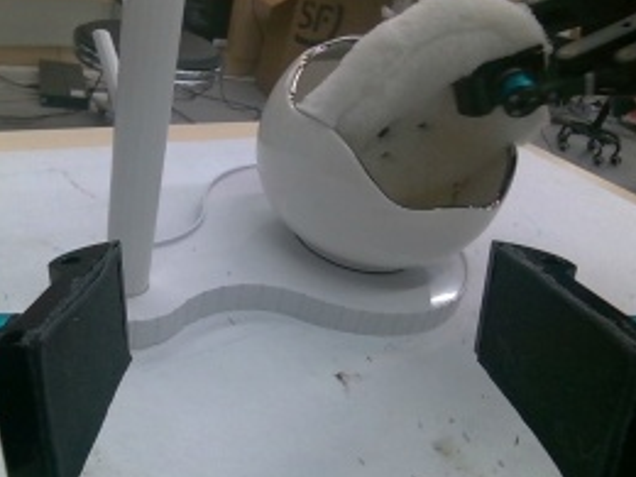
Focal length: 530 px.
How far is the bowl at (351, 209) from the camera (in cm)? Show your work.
True size: about 12.6 cm
Opposite edges: (268, 98), (473, 240)
Size in the image = sqrt((473 - 268)^2 + (240 - 98)^2) = 249 px
Distance from the camera = focal length * true size / size in the image = 530 * 12.6 / 249 = 26.8 cm
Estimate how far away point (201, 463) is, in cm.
19.0
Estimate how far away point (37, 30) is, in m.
1.755
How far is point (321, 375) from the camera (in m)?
0.241
